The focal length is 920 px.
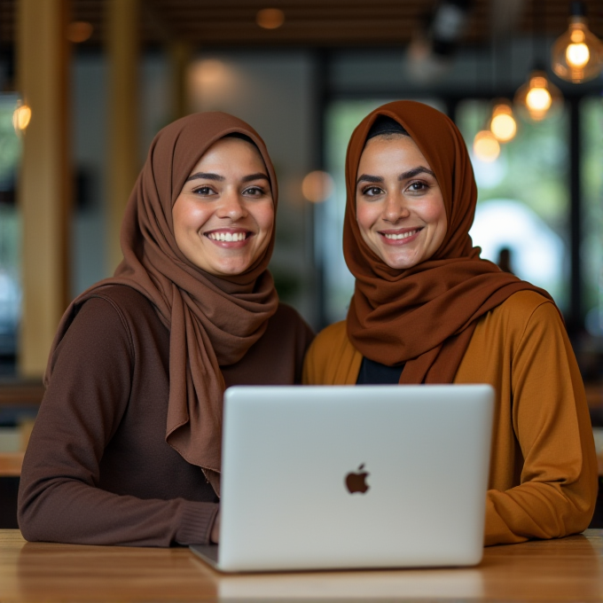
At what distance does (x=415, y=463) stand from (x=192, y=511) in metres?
0.45

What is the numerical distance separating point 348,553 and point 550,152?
27.6ft

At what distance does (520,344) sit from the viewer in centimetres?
191

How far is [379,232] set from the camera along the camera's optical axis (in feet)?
7.27

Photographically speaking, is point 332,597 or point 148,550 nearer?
point 332,597

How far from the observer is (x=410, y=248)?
2.17 metres

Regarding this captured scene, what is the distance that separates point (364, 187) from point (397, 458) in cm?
94

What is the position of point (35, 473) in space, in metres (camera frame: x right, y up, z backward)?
(-0.50, -0.32, -1.71)

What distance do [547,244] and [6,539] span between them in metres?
8.14

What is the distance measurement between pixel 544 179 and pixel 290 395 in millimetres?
8350

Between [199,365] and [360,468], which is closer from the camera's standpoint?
[360,468]

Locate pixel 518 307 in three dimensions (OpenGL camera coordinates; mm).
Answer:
(461, -12, -1955)

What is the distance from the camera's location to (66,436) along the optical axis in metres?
1.75

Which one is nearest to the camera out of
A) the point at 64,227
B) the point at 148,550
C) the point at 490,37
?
the point at 148,550

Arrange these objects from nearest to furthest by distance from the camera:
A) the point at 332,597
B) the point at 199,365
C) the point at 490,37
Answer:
the point at 332,597 < the point at 199,365 < the point at 490,37

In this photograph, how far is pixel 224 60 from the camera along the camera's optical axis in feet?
31.9

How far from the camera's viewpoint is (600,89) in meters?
9.24

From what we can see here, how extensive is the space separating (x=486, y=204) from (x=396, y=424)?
8.06 m

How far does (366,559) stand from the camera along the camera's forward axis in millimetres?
1490

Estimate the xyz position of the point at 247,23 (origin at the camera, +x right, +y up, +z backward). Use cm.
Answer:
(-50, 259, -855)

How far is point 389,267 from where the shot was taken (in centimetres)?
223

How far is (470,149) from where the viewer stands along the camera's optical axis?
9.41 m

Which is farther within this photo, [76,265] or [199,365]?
[76,265]
